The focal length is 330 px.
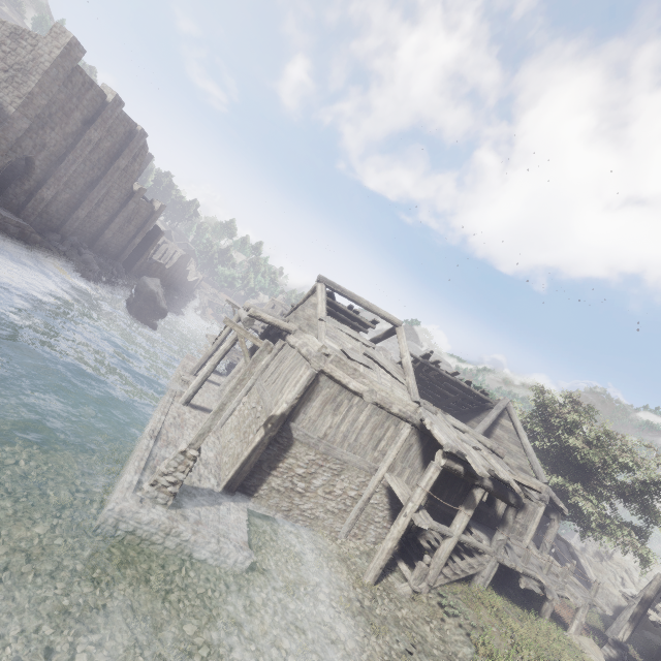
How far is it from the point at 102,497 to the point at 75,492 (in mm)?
635

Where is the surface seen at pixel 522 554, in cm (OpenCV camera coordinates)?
(846, 987, 1459)

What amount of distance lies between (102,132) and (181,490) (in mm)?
30682

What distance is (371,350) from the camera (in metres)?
14.1

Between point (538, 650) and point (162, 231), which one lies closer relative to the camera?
point (538, 650)

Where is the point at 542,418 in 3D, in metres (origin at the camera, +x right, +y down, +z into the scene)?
(15.19, 6.32, 23.66)

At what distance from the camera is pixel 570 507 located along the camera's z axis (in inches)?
871

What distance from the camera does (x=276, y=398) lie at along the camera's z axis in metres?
12.3

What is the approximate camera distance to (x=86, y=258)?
31.4 metres

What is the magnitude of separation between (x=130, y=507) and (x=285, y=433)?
5.02 m

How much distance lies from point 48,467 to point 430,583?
12.5m

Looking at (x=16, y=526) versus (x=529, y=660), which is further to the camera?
(x=529, y=660)

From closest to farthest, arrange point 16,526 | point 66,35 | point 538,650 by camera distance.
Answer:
point 16,526 < point 538,650 < point 66,35

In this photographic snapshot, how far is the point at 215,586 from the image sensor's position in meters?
8.07

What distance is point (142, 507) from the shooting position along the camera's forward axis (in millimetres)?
8125

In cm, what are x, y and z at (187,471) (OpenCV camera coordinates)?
(-386, 380, 891)

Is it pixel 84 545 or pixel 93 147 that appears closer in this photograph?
pixel 84 545

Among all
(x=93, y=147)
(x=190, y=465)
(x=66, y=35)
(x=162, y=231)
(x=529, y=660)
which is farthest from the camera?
(x=162, y=231)

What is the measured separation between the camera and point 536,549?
17.2m

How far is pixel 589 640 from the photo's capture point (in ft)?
48.6

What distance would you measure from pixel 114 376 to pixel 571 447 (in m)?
26.7

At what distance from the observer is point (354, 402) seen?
41.1 ft

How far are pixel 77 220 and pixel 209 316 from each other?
39.6 m
